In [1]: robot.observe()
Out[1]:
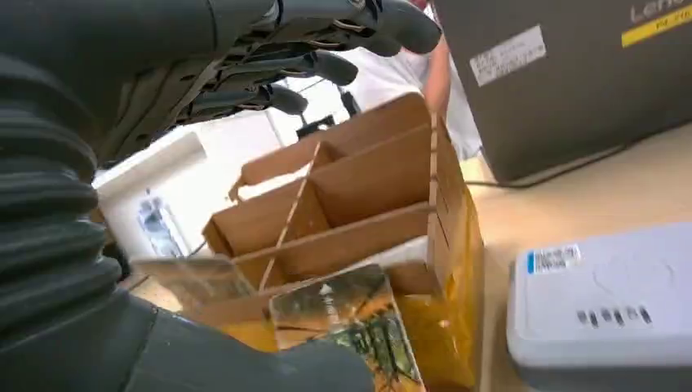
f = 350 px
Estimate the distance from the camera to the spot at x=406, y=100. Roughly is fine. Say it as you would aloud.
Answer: eleven inches
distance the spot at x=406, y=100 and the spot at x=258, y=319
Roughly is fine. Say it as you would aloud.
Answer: eight inches
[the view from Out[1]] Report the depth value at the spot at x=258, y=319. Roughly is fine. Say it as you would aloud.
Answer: eight inches
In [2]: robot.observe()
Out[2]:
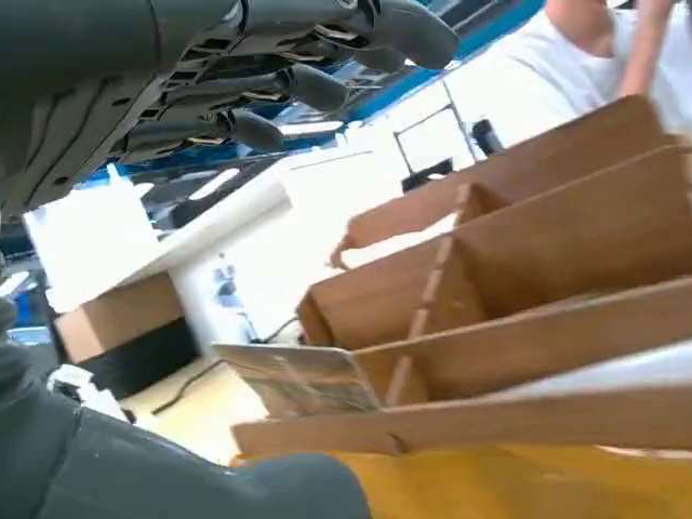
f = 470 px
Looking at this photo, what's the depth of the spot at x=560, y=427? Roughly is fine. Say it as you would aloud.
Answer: five inches
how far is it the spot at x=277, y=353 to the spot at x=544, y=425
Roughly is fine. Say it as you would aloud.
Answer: three inches
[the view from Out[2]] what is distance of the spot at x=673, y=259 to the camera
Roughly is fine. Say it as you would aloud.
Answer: eight inches
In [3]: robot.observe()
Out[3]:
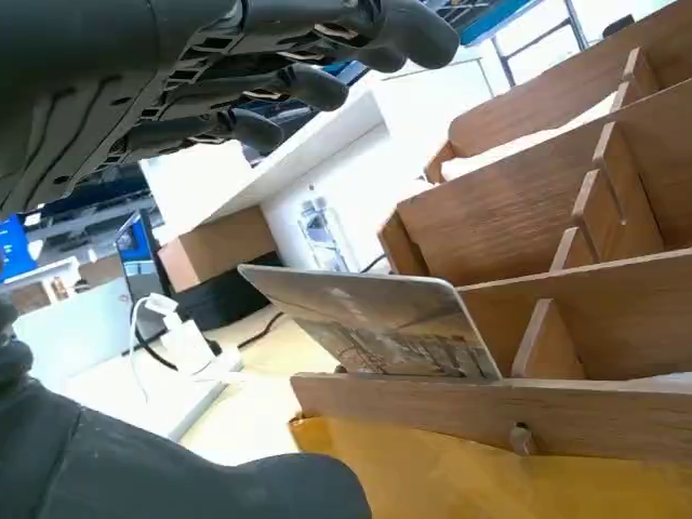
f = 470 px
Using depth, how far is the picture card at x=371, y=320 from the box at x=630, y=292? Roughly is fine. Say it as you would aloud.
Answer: two inches
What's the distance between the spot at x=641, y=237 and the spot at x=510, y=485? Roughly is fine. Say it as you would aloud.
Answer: three inches
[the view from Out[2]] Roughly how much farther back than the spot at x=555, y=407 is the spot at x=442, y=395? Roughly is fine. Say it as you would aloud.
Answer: two inches
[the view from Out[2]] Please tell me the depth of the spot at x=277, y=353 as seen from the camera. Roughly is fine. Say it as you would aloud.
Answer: six inches
